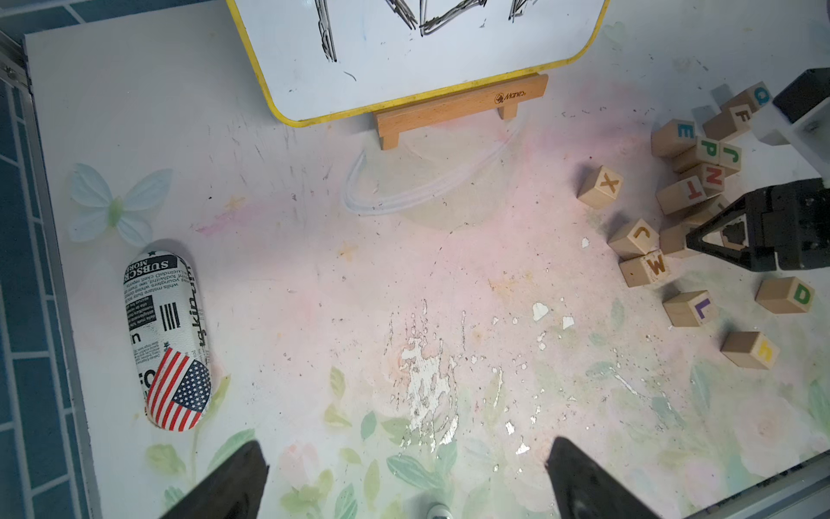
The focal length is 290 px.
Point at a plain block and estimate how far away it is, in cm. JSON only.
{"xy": [635, 240], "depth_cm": 32.4}
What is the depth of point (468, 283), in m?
0.33
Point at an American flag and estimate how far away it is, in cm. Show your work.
Pixel: (180, 390)
Edge pixels: (153, 382), (206, 404)
Size in pixels = √((206 - 153)² + (404 - 382)²) = 57 px
Actual size ≈ 5.1 cm
Depth = focal length × actual size / size in pixels = 290 × 5.1 / 57 = 25.9 cm
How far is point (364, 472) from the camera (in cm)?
29.7
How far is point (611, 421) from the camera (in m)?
0.32
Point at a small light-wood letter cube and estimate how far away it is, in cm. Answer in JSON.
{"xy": [690, 309], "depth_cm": 31.9}
